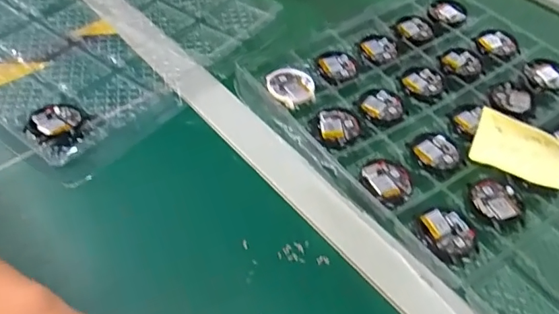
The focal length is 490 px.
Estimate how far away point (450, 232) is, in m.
0.370
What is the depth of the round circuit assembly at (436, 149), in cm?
43.3
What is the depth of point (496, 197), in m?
0.398
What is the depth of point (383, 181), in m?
0.401
